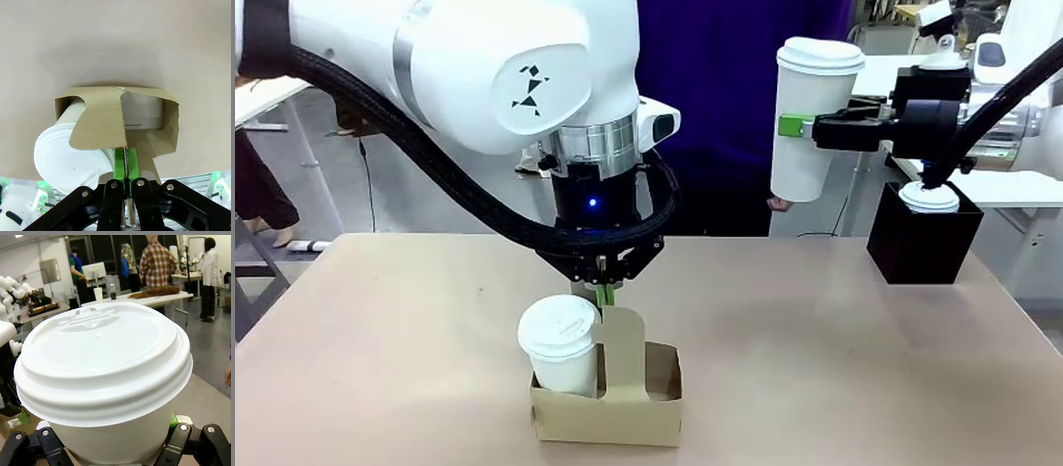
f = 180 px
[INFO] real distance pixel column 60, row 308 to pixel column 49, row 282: 4.45 m.
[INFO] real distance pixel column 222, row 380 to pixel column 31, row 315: 2.34 m.
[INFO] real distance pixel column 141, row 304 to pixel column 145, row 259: 0.97 m.
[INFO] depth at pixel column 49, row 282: 5.73 m.
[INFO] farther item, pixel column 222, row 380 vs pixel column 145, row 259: Pixel column 145, row 259.
